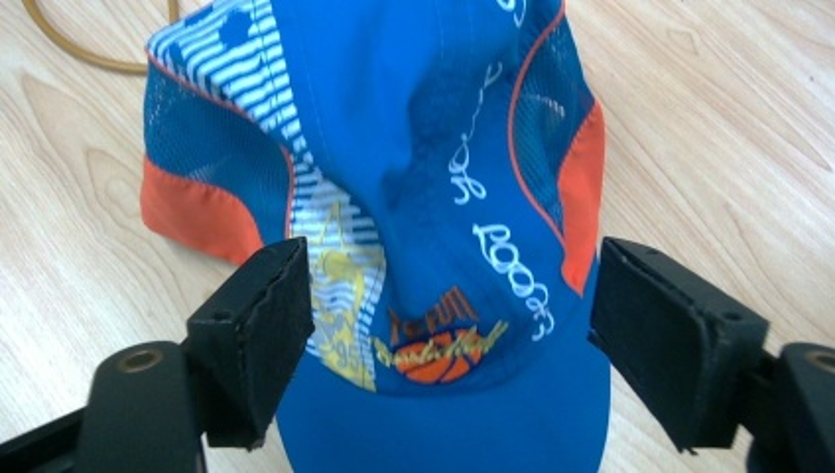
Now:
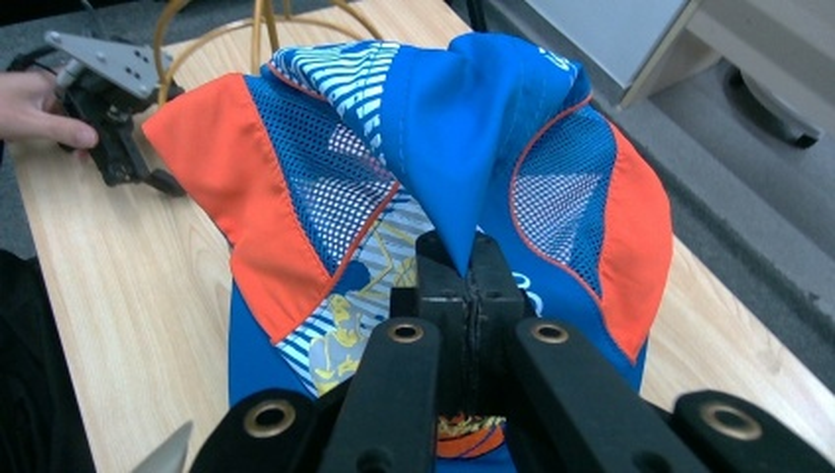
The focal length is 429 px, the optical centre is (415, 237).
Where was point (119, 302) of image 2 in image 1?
out of view
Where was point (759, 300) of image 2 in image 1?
out of view
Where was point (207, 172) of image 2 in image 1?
moved
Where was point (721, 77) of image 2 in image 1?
out of view
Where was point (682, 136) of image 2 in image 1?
out of view
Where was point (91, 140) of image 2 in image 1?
out of view
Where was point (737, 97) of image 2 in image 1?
out of view
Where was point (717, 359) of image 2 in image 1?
out of view
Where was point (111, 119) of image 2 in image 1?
out of view
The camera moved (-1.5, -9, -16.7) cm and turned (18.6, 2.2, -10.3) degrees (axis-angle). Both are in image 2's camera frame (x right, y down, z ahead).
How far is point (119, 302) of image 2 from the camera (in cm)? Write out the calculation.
Same point in image 1: out of view, so can't triangulate
Estimated depth ~ 38.0 cm
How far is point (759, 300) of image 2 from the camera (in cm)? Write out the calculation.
Same point in image 1: out of view, so can't triangulate
Estimated depth ~ 124.5 cm
